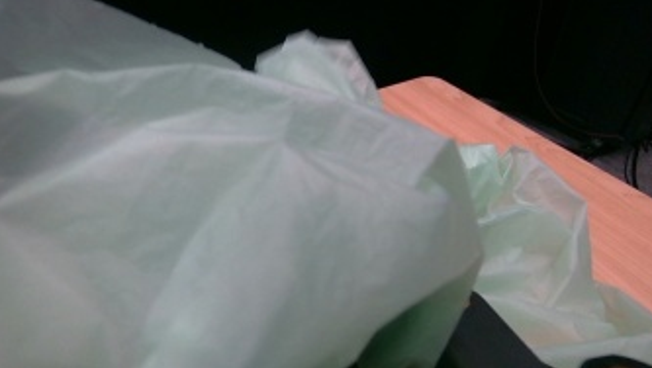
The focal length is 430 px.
1. Is pixel [560, 34] more distant from the camera than 2 m? Return a boolean.
false
2. Please tell me the depth of pixel [572, 32] as seen from the camera. (Unit: m)
1.348 m
3. Report the depth value at pixel [465, 349]. (Unit: m)
0.062 m
4. Judging from the image, how far is pixel [594, 20] from pixel [572, 32]? (Unit: m)
0.061 m
